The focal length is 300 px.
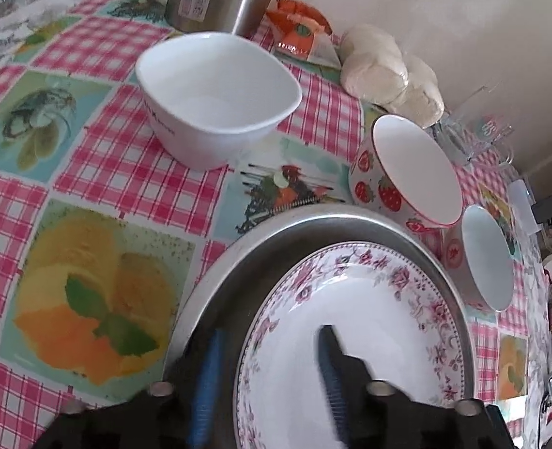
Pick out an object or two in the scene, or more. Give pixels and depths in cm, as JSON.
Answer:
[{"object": "pale blue bowl", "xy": [486, 259], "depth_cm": 26.6}, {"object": "strawberry bowl", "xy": [409, 177], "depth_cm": 26.3}, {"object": "white square bowl", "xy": [220, 89], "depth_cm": 23.8}, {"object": "floral-rimmed white plate", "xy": [365, 336], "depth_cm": 17.8}, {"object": "round steel tray", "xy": [317, 225], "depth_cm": 15.9}]

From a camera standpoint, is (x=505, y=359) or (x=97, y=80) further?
(x=505, y=359)

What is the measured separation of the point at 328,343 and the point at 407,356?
0.418 ft

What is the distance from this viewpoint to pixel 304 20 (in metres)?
0.303

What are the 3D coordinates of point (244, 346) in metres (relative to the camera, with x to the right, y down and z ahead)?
(-0.013, 0.050, 0.115)

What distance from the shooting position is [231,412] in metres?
0.100

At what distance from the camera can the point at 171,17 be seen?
0.276 metres

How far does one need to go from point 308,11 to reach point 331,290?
1.235ft

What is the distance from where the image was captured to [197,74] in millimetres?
218

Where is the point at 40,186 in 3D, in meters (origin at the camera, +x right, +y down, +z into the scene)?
(-0.165, -0.032, 0.161)

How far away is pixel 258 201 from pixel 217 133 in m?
0.073

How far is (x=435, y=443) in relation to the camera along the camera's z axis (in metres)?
0.057

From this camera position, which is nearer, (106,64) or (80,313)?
(80,313)

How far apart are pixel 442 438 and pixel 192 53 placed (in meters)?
0.265

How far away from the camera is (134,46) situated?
24.7 cm

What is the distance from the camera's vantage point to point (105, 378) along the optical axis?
133mm

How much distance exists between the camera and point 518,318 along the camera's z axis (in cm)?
31.5
